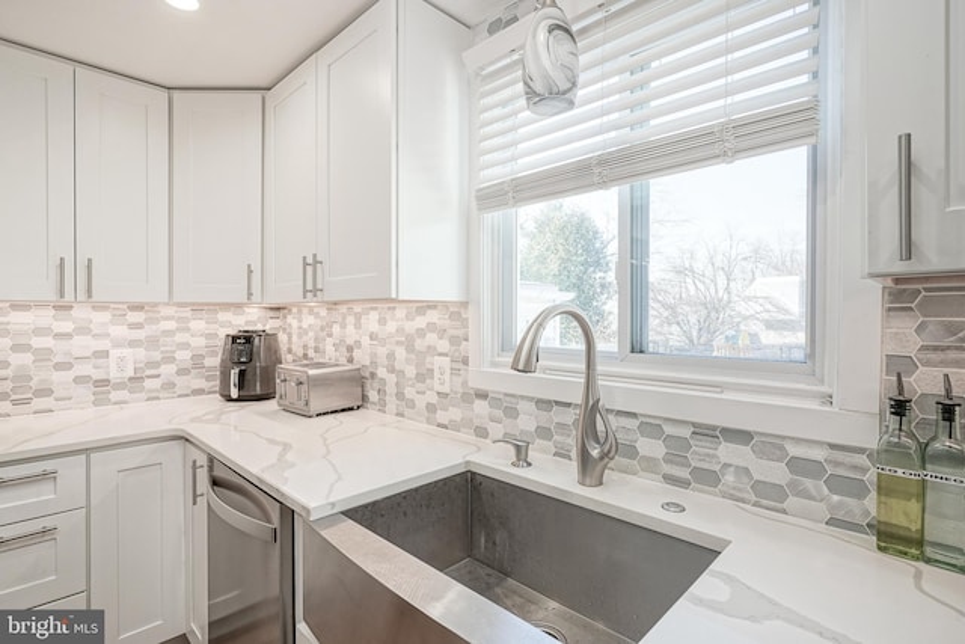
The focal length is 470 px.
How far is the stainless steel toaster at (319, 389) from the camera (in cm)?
187.9
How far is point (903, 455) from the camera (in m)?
0.79
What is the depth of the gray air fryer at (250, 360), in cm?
217.8
